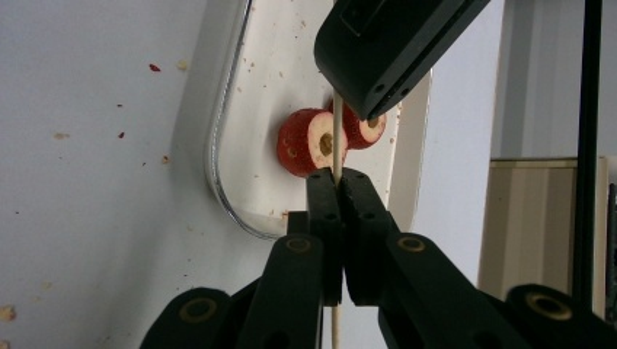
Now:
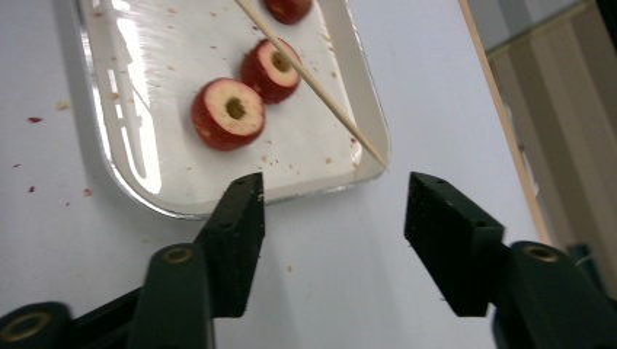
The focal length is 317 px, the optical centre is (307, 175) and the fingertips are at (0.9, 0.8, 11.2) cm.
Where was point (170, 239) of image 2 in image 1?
[211, 235]
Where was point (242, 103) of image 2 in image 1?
[332, 141]
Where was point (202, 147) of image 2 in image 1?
[277, 164]
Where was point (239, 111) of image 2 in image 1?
[324, 147]
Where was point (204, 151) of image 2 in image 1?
[277, 168]
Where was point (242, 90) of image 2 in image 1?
[337, 130]
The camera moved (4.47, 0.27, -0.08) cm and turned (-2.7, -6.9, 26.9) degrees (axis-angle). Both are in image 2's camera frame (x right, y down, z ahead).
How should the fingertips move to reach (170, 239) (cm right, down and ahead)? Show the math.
Same point in image 1: (211, 235)
Lens distortion: small
Corrected for the turn = (211, 235) rotated by (2.7, 6.9, -26.9) degrees = (283, 246)
Disparity in x = 283 - 170 = 113 px
Pixels from centre = 283 - 307 = -24 px
Depth = (focal length · move right - pixels from centre · move ahead) / disparity = (317 · 4.47 - (-24) · (-0.08)) / 113 = (1416.99 - 1.92) / 113 = 1415.07 / 113 = 12.5 cm
Right of the camera = (x - centre x) · depth / focal length = (170 - 307) · 12.5 / 317 = -5.4 cm
Down from the camera = (y - centre y) · depth / focal length = (239 - 175) · 12.5 / 317 = 2.5 cm
Offset = (right, down, depth) - fingertips = (-5.4, 2.5, 12.5) - (0.9, 0.8, 11.2) = (-6.3, 1.7, 1.3) cm
Between the fingers? no
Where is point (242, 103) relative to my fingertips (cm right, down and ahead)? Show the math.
Same point in image 1: (332, 141)
Lens distortion: small
Corrected for the turn = (332, 141) rotated by (2.7, 6.9, -26.9) degrees = (348, 109)
Disparity in x = 348 - 242 = 106 px
Pixels from centre = 348 - 307 = 41 px
Depth = (focal length · move right - pixels from centre · move ahead) / disparity = (317 · 4.47 - 41 · (-0.08)) / 106 = (1416.99 - (-3.28)) / 106 = 1420.27 / 106 = 13.4 cm
Right of the camera = (x - centre x) · depth / focal length = (242 - 307) · 13.4 / 317 = -2.7 cm
Down from the camera = (y - centre y) · depth / focal length = (103 - 175) · 13.4 / 317 = -3.0 cm
Offset = (right, down, depth) - fingertips = (-2.7, -3.0, 13.4) - (0.9, 0.8, 11.2) = (-3.6, -3.8, 2.2) cm
Between the fingers? no
